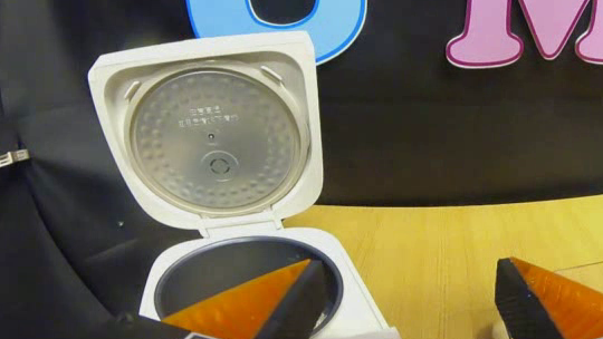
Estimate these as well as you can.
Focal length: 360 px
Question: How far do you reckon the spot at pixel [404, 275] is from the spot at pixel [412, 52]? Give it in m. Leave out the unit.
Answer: 0.391

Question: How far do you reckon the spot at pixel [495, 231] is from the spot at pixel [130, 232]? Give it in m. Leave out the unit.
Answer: 0.794

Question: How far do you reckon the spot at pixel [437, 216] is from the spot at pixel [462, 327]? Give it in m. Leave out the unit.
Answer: 0.288

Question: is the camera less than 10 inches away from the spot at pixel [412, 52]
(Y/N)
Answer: N

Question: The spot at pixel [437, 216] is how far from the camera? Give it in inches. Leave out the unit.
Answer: 25.6

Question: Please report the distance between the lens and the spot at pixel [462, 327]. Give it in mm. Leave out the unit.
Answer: 407

